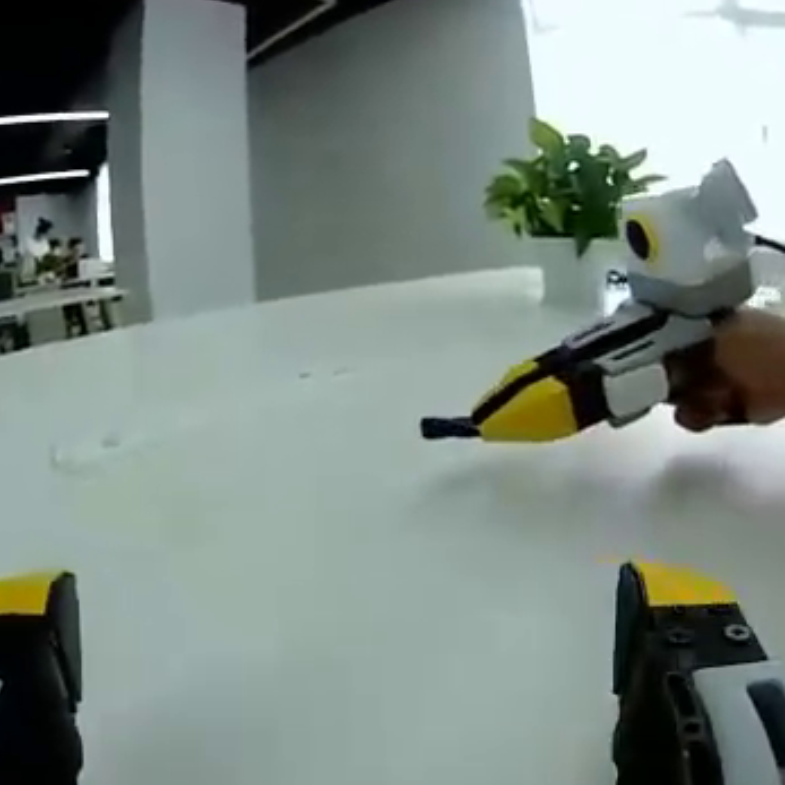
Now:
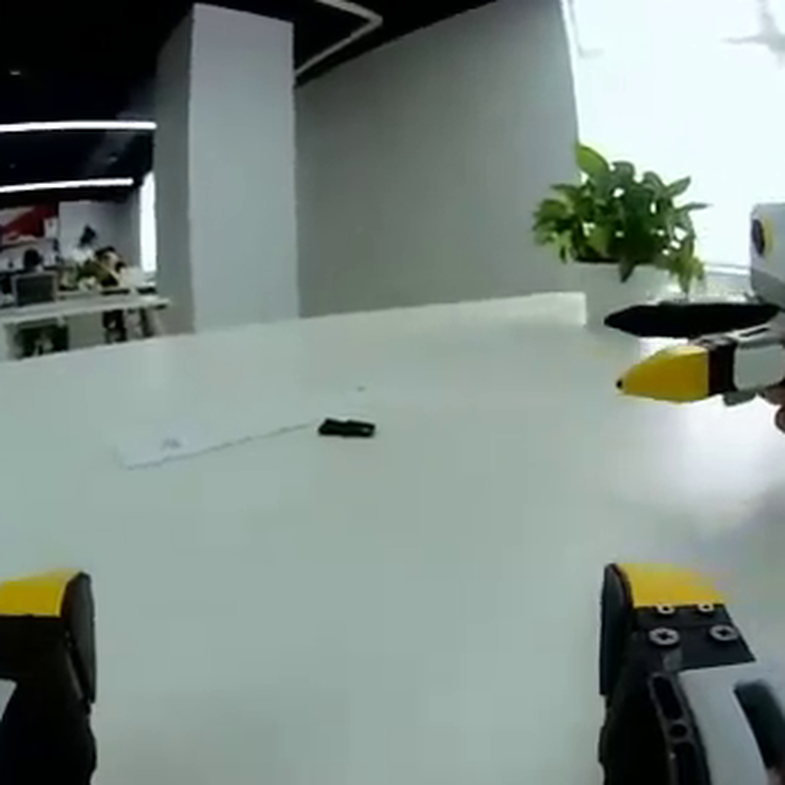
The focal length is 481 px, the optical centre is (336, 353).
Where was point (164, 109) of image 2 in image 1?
[116, 98]
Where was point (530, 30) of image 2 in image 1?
[485, 7]
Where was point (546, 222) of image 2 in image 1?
[500, 198]
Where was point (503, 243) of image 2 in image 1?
[458, 219]
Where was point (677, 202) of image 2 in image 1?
[634, 174]
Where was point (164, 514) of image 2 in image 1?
[122, 510]
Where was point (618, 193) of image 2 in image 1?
[573, 167]
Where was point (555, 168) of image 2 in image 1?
[510, 144]
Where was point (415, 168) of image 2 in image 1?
[369, 147]
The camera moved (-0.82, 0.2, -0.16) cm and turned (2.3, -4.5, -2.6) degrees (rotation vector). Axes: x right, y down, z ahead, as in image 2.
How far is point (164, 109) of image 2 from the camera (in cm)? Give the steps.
In image 1: (116, 98)
Lens distortion: too large to triangulate
Depth by eye ≈ 270.7 cm
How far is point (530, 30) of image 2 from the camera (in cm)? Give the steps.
In image 1: (485, 7)
Lens distortion: too large to triangulate
Depth by eye ≈ 210.5 cm
